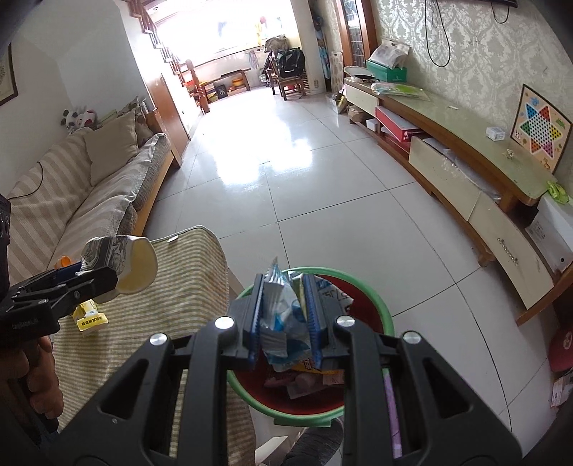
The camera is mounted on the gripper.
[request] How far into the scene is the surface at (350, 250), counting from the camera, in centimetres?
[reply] Maybe 86.2 centimetres.
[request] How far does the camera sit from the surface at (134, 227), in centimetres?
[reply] 92.4 centimetres from the camera.
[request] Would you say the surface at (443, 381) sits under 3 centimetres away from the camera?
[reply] No
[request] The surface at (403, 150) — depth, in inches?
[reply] I'd say 43.6 inches.
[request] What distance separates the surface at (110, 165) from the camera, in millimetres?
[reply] Its depth is about 1166 millimetres.
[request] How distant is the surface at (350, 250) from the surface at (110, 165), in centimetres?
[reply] Close to 163.1 centimetres.
